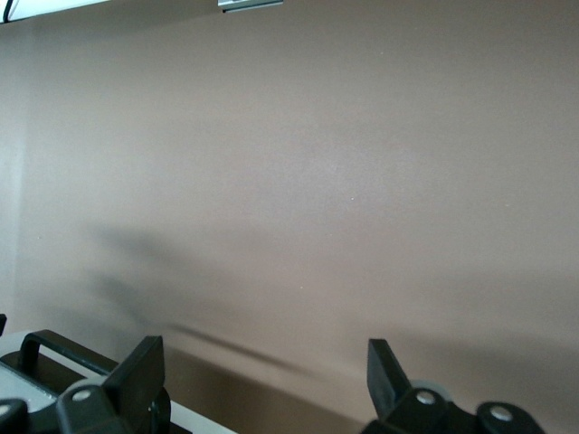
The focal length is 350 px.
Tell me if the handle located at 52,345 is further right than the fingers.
No.
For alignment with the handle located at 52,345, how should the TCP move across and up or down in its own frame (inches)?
Left by 7.3 inches, then down by 2.4 inches.
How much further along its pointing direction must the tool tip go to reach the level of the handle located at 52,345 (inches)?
~4.7 inches.
